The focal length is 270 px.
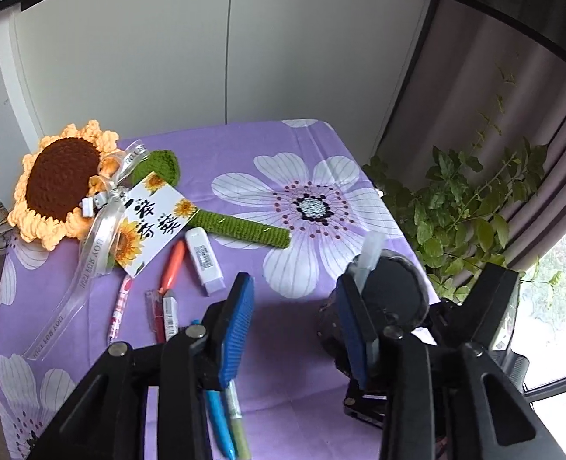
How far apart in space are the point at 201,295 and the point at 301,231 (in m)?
0.140

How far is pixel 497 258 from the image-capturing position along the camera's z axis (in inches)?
19.37

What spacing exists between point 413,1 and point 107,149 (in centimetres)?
77.6

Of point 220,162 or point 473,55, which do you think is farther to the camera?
point 473,55

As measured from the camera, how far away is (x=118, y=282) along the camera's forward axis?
0.828 feet

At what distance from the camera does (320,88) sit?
64.1 centimetres

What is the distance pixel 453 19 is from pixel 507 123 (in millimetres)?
343

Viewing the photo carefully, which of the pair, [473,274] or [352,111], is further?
[352,111]

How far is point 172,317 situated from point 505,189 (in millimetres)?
659

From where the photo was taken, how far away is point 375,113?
0.760 metres

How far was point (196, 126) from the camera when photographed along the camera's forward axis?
2.058 ft

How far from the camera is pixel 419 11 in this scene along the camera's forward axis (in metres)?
0.475

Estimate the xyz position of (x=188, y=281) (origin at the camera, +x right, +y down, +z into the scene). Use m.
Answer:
(-0.100, 0.055, 0.268)

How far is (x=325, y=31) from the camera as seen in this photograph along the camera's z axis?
504 millimetres

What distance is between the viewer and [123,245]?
0.252 metres

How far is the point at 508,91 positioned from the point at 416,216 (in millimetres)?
398

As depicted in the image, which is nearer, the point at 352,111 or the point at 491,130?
the point at 491,130

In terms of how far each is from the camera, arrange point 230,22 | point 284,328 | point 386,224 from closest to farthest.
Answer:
point 284,328 < point 386,224 < point 230,22

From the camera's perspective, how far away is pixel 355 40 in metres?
0.539

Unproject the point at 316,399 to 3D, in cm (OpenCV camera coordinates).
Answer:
(2.8, 15.7, 21.0)

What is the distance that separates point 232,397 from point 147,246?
172 mm

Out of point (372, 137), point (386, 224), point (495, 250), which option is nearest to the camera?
point (386, 224)

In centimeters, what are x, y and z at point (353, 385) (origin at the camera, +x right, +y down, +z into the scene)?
(5.1, 11.8, 17.3)
